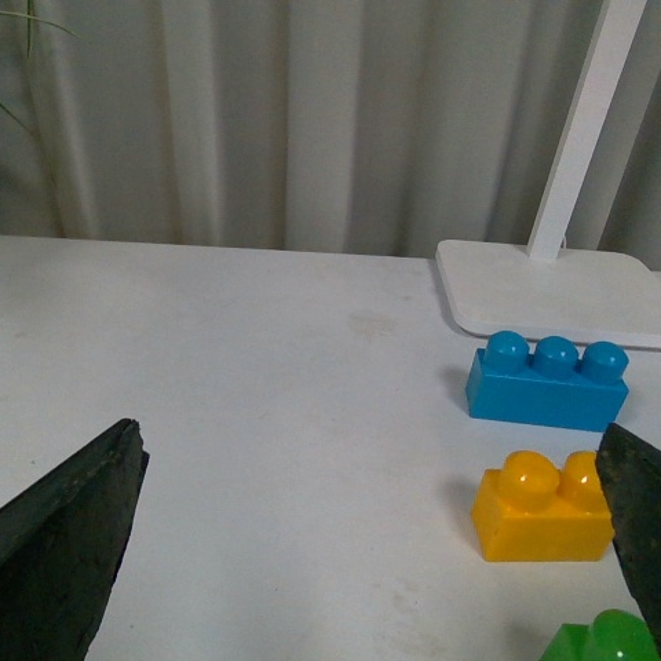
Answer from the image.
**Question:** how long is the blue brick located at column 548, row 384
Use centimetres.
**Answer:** It comes to about 10.2 centimetres.

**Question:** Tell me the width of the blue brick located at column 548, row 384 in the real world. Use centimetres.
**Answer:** Somewhere near 6.3 centimetres.

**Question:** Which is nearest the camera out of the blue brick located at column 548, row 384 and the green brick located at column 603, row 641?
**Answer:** The green brick.

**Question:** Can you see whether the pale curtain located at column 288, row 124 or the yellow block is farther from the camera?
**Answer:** I'd go with the pale curtain.

